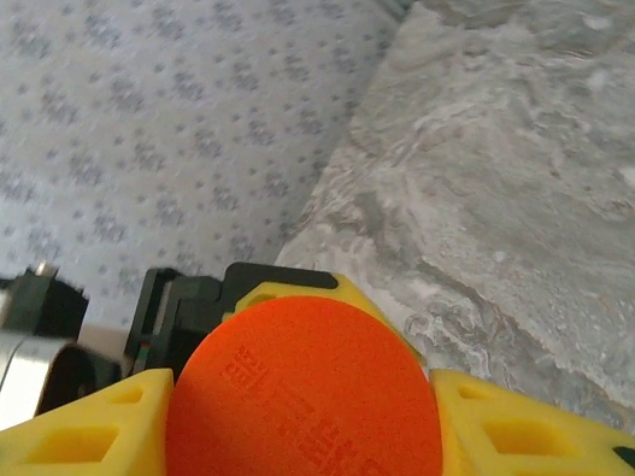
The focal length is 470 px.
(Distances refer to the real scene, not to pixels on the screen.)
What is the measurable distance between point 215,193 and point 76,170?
0.645ft

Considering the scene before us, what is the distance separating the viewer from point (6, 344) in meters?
0.14

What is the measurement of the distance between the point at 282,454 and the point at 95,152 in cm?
64.3

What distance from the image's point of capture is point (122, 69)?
24.28 inches

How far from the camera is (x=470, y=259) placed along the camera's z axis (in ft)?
1.42

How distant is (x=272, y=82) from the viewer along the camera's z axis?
0.72 m

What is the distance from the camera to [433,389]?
0.08 metres

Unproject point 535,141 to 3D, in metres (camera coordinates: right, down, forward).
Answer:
(0.197, -0.088, 0.430)

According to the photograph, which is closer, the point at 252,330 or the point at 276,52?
the point at 252,330

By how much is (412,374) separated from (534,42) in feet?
1.66

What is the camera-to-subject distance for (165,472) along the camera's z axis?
0.07m

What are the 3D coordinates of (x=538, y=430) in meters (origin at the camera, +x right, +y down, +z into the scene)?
(0.032, 0.028, 0.072)

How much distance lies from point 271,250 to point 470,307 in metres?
0.43

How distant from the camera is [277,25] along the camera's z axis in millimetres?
701

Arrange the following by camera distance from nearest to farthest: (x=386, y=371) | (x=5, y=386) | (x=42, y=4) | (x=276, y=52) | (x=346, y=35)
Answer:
(x=386, y=371)
(x=5, y=386)
(x=42, y=4)
(x=276, y=52)
(x=346, y=35)

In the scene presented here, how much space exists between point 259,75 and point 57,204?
1.131 ft

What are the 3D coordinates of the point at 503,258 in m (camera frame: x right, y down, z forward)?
(0.156, 0.017, 0.405)

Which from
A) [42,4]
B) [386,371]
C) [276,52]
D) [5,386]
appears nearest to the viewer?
[386,371]

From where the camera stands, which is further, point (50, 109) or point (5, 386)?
point (50, 109)

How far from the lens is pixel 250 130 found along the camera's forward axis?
719 millimetres

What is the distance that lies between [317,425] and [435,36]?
2.151 ft

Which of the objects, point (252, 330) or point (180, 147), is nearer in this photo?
point (252, 330)

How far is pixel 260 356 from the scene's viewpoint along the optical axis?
8.3 cm
